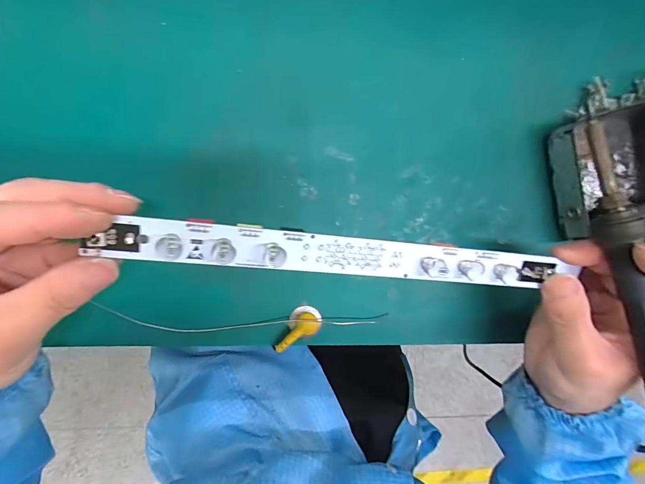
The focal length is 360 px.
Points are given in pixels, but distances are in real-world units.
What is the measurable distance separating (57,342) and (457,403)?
1118 millimetres

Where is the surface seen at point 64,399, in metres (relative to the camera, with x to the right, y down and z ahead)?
(-0.701, 0.426, 0.880)

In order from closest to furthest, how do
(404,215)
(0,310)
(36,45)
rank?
(0,310), (404,215), (36,45)

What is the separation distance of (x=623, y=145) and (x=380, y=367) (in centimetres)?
31.6

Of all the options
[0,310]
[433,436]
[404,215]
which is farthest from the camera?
[433,436]

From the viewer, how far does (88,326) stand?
0.768 ft

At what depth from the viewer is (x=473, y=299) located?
0.949 feet

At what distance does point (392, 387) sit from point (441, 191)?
11.22 inches

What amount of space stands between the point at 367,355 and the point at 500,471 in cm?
16.7

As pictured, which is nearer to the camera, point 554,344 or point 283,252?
point 283,252

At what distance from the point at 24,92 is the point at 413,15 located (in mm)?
360

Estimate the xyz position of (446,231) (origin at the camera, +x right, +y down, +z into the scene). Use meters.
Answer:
(0.095, -0.007, 0.289)

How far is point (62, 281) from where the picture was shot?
0.15m

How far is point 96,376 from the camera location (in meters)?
0.90

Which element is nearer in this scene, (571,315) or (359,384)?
(571,315)

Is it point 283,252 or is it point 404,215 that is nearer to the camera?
point 283,252

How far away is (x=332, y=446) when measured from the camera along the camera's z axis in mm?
368

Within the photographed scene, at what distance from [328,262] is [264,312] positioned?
102mm

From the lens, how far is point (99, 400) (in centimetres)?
89.9

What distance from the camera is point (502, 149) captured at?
0.29 meters

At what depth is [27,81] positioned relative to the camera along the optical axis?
0.33 m

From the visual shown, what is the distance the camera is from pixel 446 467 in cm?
113.8

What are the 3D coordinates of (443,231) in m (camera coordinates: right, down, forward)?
(0.093, -0.007, 0.289)
